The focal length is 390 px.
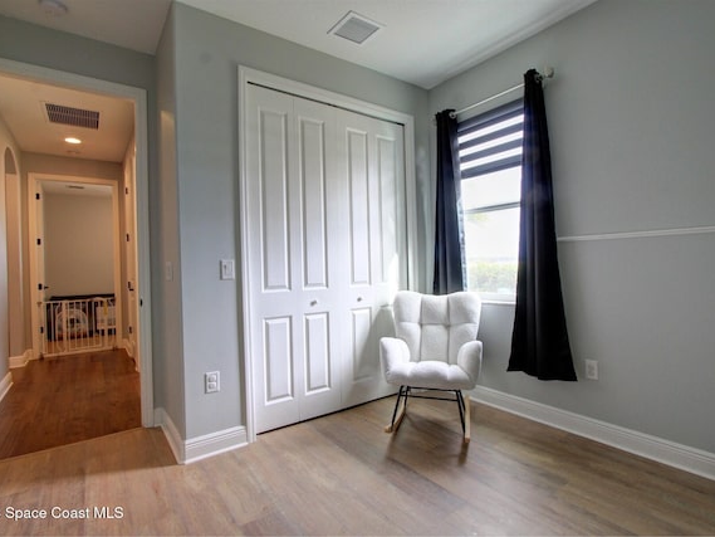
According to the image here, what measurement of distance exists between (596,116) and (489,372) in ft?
6.00

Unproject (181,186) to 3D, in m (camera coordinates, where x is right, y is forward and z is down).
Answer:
(-0.98, 2.17, -0.46)

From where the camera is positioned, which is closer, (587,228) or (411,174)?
(587,228)

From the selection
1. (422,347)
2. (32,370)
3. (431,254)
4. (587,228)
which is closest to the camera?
(587,228)

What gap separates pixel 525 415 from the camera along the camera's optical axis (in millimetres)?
2644

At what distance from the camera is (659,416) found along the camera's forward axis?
2.05 m

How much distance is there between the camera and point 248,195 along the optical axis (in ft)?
7.86

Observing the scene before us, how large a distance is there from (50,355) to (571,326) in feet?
19.4

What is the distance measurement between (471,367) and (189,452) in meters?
1.70

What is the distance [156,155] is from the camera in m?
2.64

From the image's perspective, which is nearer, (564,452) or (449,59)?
(564,452)

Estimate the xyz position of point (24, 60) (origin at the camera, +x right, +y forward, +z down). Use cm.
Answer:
(-194, 225, -121)

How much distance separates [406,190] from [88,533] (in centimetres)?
285

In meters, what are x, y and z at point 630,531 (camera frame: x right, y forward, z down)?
(1.06, 1.51, 1.02)

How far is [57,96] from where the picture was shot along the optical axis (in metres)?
3.17

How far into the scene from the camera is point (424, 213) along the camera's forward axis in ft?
11.0

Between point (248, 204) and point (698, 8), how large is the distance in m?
2.54

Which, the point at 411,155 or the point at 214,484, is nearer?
the point at 214,484

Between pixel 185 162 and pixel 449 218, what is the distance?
1.90 metres

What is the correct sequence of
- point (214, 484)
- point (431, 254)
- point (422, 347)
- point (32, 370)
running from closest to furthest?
point (214, 484), point (422, 347), point (431, 254), point (32, 370)

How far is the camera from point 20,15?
2.21m

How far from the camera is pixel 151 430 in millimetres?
2570

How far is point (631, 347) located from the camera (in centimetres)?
216
